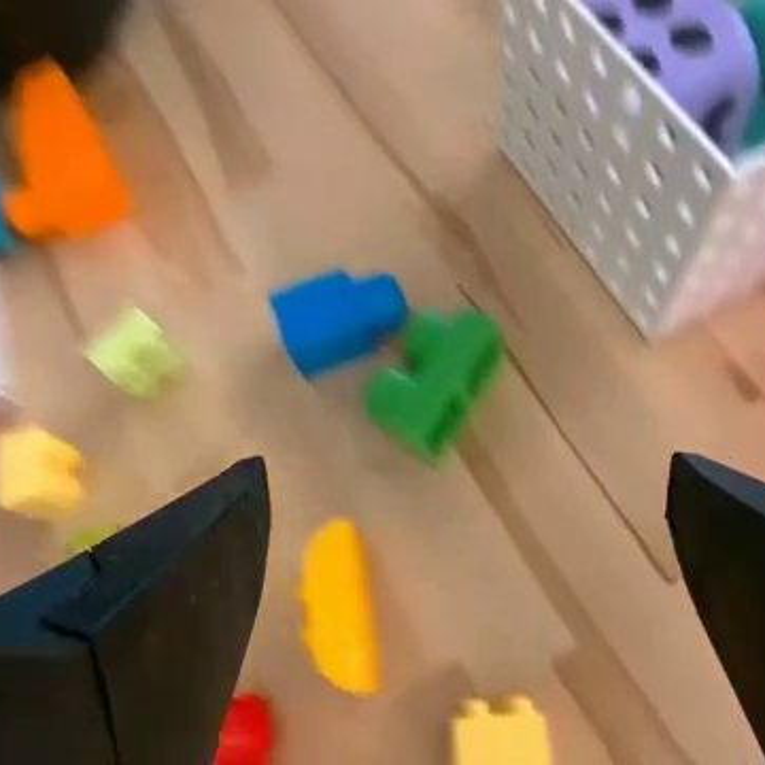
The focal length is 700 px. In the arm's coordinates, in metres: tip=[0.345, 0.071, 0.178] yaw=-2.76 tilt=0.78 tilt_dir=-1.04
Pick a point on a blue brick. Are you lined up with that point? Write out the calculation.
Blue brick: at (341, 311)
Spot straight below the gripper: (519, 614)
Offset right in the image ≈ -0.072 m
Offset up in the image ≈ 0.127 m
Image right, in the arm's axes = (cos(yaw), sin(yaw)) = (cos(-2.76), sin(-2.76)) = (-0.928, -0.372)
Image up, in the arm's axes = (-sin(yaw), cos(yaw)) = (0.372, -0.928)
Move = offset right · image right + offset up · image up = -0.072 · (-0.928, -0.372) + 0.127 · (0.372, -0.928) = (0.114, -0.091) m
New position = tip + move = (0.345, 0.071) + (0.114, -0.091) = (0.459, -0.020) m
Distance to move = √(0.114² + (-0.091)²) = 0.146 m
Lined up (within 0.02 m)? 0.146 ≥ 0.02, so no
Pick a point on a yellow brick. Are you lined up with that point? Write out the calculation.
Yellow brick: at (500, 736)
Spot straight below the gripper: (519, 614)
Offset right in the image ≈ -0.009 m
Offset up in the image ≈ -0.043 m
Image right, in the arm's axes = (cos(yaw), sin(yaw)) = (cos(-2.76), sin(-2.76)) = (-0.928, -0.372)
Image up, in the arm's axes = (-sin(yaw), cos(yaw)) = (0.372, -0.928)
Move = offset right · image right + offset up · image up = -0.009 · (-0.928, -0.372) + (-0.043) · (0.372, -0.928) = (-0.008, 0.043) m
New position = tip + move = (0.345, 0.071) + (-0.008, 0.043) = (0.337, 0.114) m
Distance to move = √((-0.008)² + 0.043²) = 0.044 m
Lined up (within 0.02 m)? 0.044 ≥ 0.02, so no
